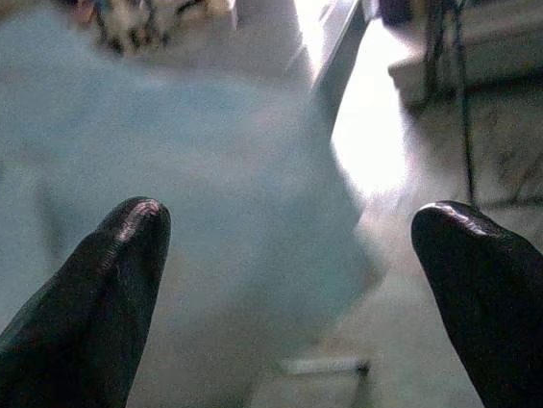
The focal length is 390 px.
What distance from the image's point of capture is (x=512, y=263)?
0.07m

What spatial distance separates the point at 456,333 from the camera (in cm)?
8.4

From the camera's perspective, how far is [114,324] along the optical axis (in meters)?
0.07

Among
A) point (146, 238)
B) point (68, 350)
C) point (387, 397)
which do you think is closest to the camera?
point (68, 350)

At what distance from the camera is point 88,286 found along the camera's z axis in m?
0.06

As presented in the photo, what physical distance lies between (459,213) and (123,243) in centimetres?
7.0

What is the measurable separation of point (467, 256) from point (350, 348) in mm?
853

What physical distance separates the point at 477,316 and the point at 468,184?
102.3 centimetres

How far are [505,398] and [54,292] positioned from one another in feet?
0.26

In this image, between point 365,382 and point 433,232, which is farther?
point 365,382

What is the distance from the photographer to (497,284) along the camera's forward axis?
7.0 centimetres

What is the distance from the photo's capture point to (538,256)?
6.8cm

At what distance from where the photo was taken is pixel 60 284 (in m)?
0.06

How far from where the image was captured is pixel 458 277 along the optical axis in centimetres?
8.3

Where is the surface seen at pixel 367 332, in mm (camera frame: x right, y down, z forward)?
(214, 287, 878)

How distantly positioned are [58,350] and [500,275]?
0.07 m

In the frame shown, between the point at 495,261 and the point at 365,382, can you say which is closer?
the point at 495,261

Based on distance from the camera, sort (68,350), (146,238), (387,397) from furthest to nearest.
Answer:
(387,397), (146,238), (68,350)

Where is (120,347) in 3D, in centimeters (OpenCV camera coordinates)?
(-2.7, 2.6, 6.9)

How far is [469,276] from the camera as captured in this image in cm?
7.9

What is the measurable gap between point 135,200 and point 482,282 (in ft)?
0.25

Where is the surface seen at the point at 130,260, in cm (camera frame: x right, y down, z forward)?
(-2.7, 1.1, 7.4)

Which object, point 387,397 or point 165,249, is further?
point 387,397
